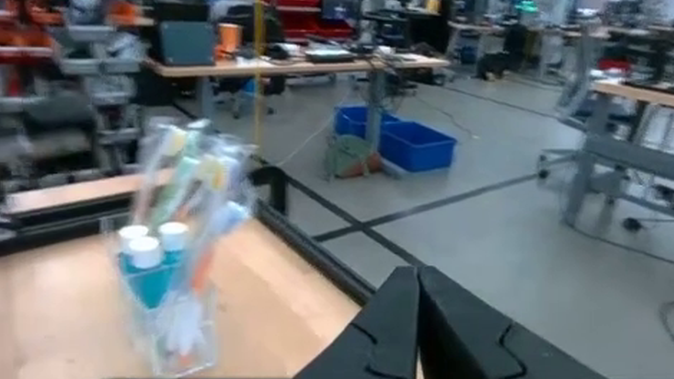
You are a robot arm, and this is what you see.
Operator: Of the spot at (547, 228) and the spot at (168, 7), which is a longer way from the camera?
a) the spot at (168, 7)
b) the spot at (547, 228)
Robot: b) the spot at (547, 228)
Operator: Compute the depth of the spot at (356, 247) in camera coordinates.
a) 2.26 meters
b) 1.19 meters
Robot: a) 2.26 meters
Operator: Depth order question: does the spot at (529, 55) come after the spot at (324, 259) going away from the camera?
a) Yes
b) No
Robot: a) Yes
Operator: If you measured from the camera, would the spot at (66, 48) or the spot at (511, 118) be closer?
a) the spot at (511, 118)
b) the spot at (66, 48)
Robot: b) the spot at (66, 48)
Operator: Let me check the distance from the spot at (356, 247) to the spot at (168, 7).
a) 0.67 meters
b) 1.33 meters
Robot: b) 1.33 meters
